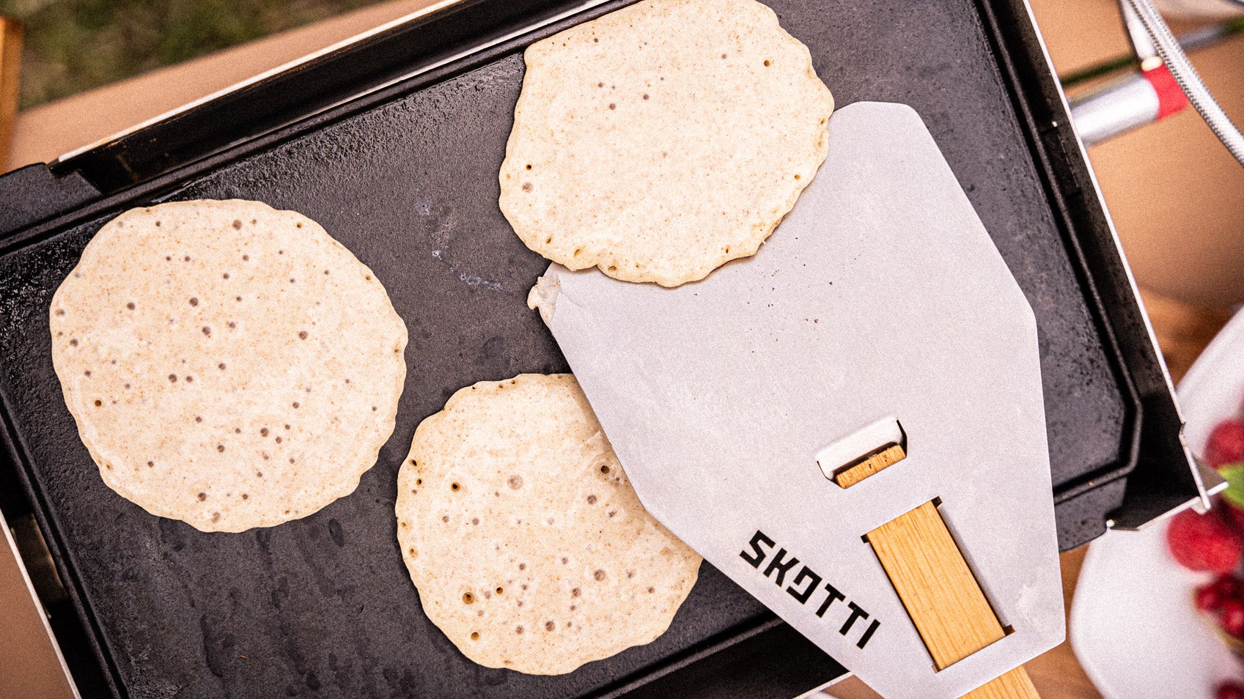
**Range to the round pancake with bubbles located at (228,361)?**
28.3 centimetres

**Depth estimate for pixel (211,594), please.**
28.4 centimetres

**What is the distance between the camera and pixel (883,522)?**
26.9 centimetres

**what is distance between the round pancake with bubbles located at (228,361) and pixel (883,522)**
18.8 centimetres

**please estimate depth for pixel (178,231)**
28.4 centimetres

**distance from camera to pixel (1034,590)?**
27.1 centimetres

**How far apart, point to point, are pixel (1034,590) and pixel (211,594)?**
23.0 centimetres

